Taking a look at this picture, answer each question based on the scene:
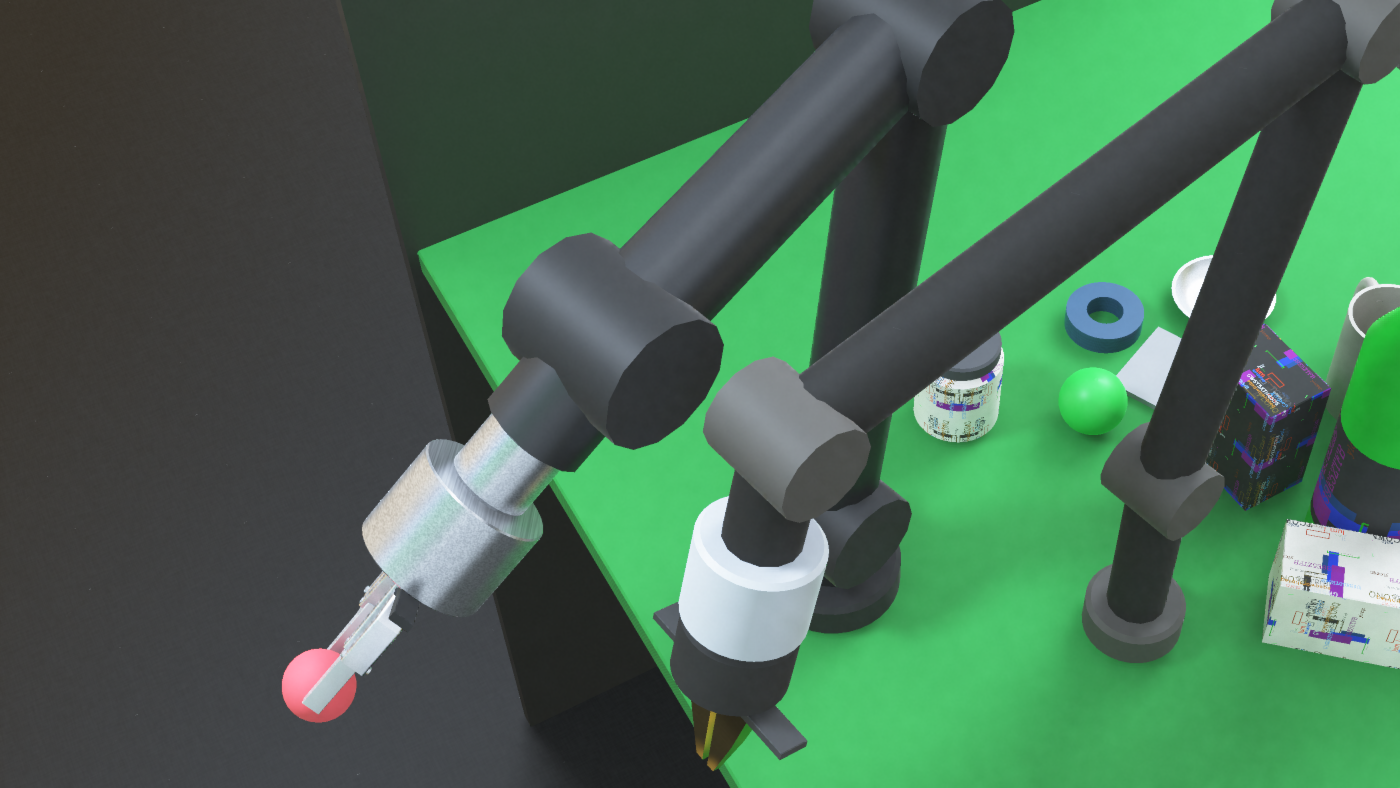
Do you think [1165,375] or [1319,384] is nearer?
[1319,384]

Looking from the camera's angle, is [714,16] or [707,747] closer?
[707,747]

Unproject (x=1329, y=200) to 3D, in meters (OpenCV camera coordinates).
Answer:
(0.586, -0.180, 1.723)

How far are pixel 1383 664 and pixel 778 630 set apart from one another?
64.7cm

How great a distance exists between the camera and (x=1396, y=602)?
4.434ft

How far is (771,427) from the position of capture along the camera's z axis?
0.909m

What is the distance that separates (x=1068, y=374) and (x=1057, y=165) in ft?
0.859

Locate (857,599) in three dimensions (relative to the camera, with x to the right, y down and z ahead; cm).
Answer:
(12.2, 15.9, 143.4)

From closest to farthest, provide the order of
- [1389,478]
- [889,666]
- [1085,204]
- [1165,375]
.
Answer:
[1085,204], [1389,478], [889,666], [1165,375]

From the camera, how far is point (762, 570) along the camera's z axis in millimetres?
961

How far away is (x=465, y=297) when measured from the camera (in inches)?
67.35

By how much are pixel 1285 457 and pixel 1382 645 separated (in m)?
0.169

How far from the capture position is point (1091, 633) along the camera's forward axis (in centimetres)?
142.5

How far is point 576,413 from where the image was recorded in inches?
39.30

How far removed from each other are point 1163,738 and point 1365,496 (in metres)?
0.234

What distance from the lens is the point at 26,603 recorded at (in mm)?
2615

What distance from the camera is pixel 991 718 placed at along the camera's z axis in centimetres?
140.0
